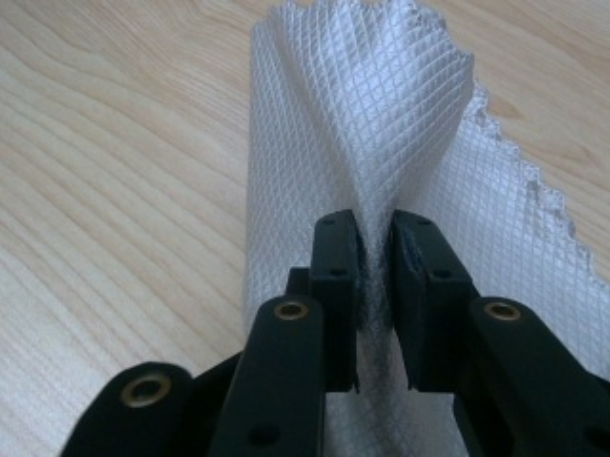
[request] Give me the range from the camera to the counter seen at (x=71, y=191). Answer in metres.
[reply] ~0.151 m.
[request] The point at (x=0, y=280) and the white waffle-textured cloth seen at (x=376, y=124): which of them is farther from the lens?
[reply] The point at (x=0, y=280).
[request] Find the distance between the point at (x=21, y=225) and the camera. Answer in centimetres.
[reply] ~14.5 cm.
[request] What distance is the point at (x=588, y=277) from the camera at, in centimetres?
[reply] ~11.7 cm.
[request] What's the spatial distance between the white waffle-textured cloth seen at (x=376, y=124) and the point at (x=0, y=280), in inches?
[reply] ~5.0 in.
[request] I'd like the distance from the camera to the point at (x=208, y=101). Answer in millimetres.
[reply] ~170 mm.
